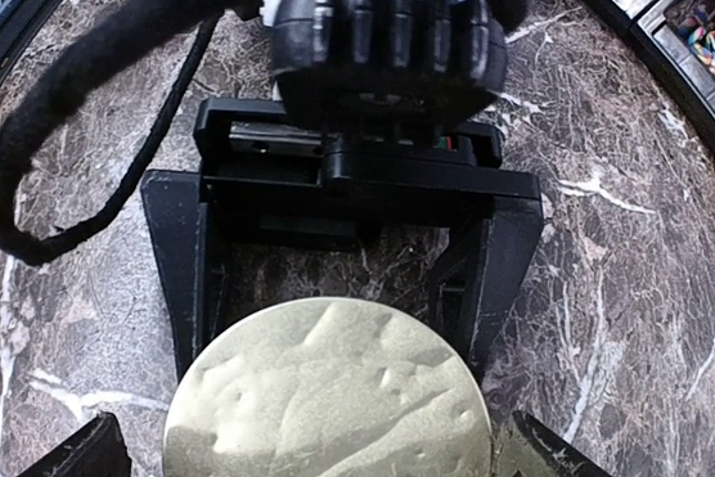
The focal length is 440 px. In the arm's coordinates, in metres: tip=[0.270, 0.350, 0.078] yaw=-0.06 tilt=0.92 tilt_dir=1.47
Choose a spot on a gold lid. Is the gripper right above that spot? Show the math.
Gold lid: pixel (329, 413)
Spot straight below the gripper: (312, 444)
Offset right in the image ≈ 0.005 m
Offset up in the image ≈ 0.007 m
Image right, in the arm's axes = (cos(yaw), sin(yaw)) = (cos(-0.06), sin(-0.06)) = (0.998, -0.060)
Image up, in the arm's axes = (-sin(yaw), cos(yaw)) = (0.060, 0.998)
Move = offset right × image right + offset up × image up = 0.005 × (0.998, -0.060) + 0.007 × (0.060, 0.998) = (0.005, 0.007) m
Target = tip + move = (0.270, 0.350) + (0.005, 0.007) = (0.275, 0.357) m
Length of the move = √(0.005² + 0.007²) = 0.009 m
Lined up (within 0.02 m)? 0.009 < 0.02, so yes
